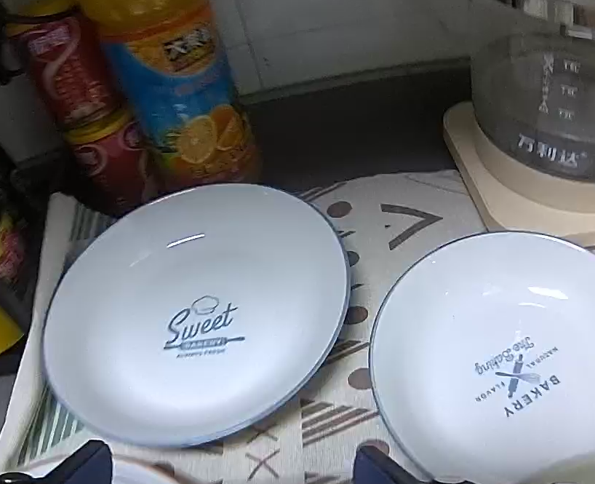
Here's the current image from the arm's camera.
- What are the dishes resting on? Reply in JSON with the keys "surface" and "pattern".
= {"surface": "light-coloured cloth or mat", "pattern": "geometric shapes such as dots, stripes and crosses"}
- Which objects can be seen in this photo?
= There are white dishes with dark rims, a bottle of orange drink, red cans, a patterned cloth and a clear container on a beige base.
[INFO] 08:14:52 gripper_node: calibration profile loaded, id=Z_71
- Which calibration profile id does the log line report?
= The log line reports the profile id Z_71.
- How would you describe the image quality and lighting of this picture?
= The picture is a little soft and grainy, with fairly dim indoor light and some bright reflections on glossy surfaces.
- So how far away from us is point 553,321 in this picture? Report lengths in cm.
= 29.8
